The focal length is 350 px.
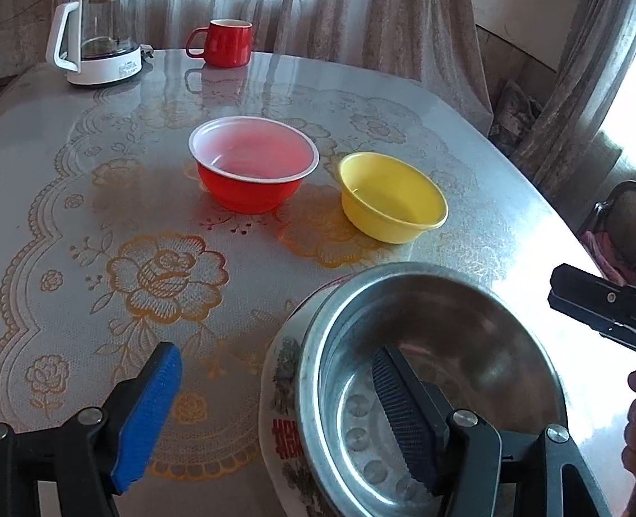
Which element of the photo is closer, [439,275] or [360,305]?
[360,305]

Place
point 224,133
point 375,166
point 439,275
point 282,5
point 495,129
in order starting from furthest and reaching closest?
point 495,129 > point 282,5 > point 375,166 > point 224,133 > point 439,275

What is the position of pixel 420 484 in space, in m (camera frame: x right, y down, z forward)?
(0.062, 0.127, 0.160)

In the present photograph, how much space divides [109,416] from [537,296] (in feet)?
1.34

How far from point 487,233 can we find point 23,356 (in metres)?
0.47

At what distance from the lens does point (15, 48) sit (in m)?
1.00

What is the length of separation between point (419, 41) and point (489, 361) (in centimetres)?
171.1

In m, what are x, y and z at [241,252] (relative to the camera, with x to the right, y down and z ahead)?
(-0.060, -0.005, 0.267)

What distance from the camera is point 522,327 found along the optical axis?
0.644 ft

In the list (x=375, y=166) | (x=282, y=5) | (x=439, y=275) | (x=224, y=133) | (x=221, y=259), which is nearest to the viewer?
(x=439, y=275)

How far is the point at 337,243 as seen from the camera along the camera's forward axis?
30.3 centimetres

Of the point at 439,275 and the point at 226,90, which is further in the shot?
the point at 226,90

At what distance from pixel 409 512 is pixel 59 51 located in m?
0.62

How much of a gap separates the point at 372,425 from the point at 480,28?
260.7 centimetres

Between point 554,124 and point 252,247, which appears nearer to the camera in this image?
point 252,247

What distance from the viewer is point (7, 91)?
361 millimetres

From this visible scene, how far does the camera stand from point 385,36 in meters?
1.42

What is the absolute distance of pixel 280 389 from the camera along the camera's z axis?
163mm

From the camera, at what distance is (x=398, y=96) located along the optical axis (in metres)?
0.66

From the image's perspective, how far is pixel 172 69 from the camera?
497mm

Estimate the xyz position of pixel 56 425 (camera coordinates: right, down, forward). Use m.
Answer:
(-0.147, 0.099, 0.139)

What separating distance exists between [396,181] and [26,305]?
0.36m

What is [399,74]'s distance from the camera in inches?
60.02
